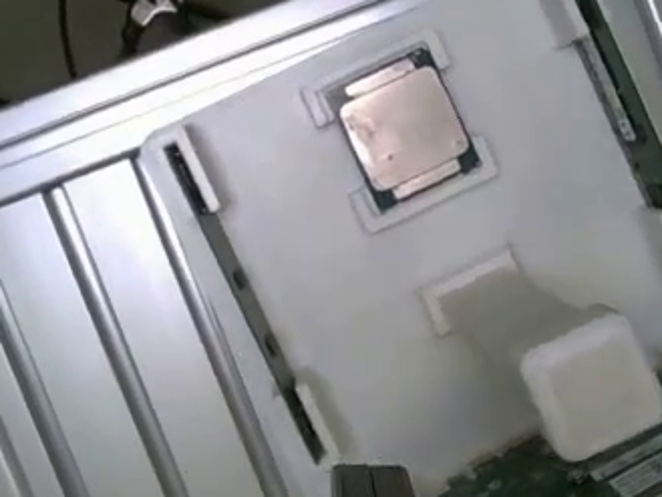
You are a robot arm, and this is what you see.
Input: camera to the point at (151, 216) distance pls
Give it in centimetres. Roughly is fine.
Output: 33 centimetres
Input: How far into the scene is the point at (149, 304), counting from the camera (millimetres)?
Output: 336 millimetres
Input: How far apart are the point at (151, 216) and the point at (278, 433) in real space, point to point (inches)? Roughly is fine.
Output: 4 inches
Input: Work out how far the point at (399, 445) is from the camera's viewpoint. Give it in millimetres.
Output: 334 millimetres
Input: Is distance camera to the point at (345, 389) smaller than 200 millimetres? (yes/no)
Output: No
